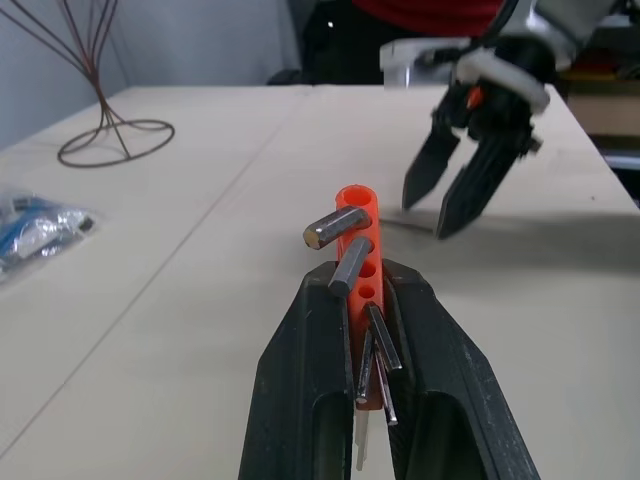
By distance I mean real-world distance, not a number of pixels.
distance the point at (453, 192) to the point at (418, 330): 20 centimetres
the point at (453, 192) z-depth: 25 centimetres
the point at (383, 273) distance from lens: 9 centimetres
farther target (the point at (455, 326), the point at (74, 203)): the point at (74, 203)
distance between the point at (336, 337) and the point at (383, 273): 3 centimetres
distance between the point at (74, 203) and the point at (339, 268): 43 centimetres
